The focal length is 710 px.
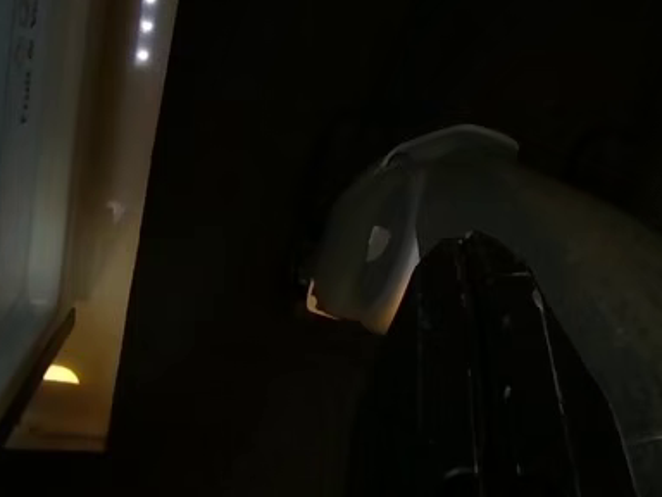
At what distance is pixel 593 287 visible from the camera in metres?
0.137

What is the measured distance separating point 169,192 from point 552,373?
23.23 inches

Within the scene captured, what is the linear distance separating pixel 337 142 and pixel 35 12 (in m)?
0.303

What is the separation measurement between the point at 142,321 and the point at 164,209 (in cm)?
10.7

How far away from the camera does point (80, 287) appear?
646 millimetres

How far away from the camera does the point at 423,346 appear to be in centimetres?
8.0

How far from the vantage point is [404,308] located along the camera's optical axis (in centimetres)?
8.9

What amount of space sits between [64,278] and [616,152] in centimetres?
52.0

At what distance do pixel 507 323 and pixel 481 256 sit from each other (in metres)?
0.020

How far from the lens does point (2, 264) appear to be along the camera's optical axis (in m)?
0.464

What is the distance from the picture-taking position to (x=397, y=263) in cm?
30.0

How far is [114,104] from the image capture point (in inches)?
23.87

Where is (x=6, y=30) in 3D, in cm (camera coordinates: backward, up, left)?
(-37.3, 11.3, 16.6)

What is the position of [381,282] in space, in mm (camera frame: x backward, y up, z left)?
(-305, -14, -23)

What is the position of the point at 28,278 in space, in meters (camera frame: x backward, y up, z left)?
(-0.557, -0.021, 0.223)

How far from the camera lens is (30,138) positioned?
0.469 metres

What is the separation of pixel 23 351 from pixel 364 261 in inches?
10.73

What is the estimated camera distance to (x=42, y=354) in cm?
53.7
